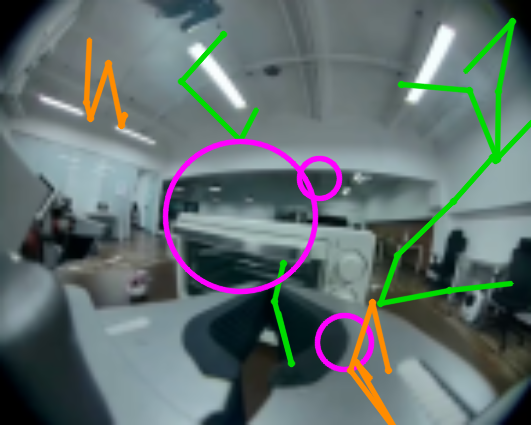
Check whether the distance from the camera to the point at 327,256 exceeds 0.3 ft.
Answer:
Yes
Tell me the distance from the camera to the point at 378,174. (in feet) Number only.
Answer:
6.7
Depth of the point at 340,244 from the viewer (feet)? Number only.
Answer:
0.6
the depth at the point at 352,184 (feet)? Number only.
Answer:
12.2
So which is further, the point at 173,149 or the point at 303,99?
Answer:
point at 173,149
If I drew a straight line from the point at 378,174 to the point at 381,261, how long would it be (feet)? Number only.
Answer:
10.0
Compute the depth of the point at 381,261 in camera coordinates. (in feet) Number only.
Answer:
10.9
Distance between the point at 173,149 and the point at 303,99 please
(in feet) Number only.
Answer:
14.2
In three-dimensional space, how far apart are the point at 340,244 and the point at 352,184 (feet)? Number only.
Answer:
14.7
